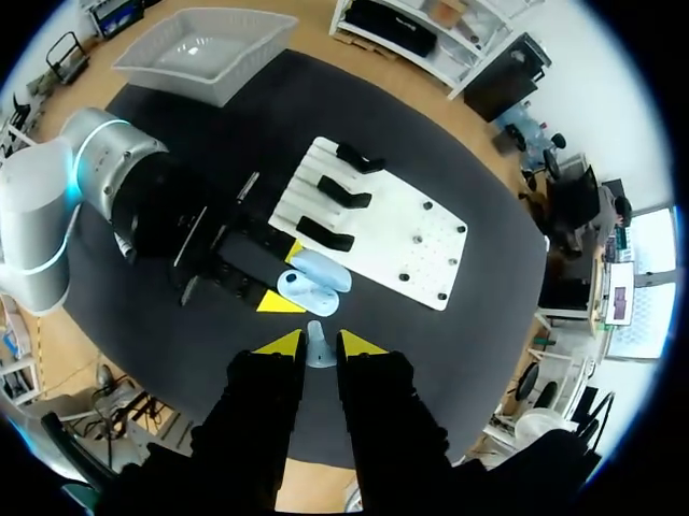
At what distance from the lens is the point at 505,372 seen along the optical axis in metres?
0.37

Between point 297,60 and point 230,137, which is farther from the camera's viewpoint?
point 297,60

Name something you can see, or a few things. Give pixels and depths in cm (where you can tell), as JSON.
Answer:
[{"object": "white board", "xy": [409, 238], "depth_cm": 32.3}, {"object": "pale blue earbud", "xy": [314, 348]}]

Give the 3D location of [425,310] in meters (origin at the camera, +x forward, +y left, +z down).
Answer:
(0.326, -0.149, 0.092)

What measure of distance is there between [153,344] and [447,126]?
6.243 ft

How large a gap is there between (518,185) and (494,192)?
179.8 cm

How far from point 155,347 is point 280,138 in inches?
14.13

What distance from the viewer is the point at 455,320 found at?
33.8 centimetres

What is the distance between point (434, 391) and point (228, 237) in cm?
42.0

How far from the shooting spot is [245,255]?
0.910 ft

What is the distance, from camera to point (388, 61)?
51.55 inches

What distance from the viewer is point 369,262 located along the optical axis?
30.7 centimetres

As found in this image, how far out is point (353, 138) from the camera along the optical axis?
32.7cm

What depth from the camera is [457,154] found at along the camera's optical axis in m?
0.38

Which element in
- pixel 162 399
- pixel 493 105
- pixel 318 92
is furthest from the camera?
pixel 493 105

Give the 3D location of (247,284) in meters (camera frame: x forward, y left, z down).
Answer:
(0.170, 0.065, 0.026)

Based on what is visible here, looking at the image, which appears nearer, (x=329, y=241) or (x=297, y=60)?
(x=329, y=241)

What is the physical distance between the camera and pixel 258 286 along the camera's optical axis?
17.0 centimetres
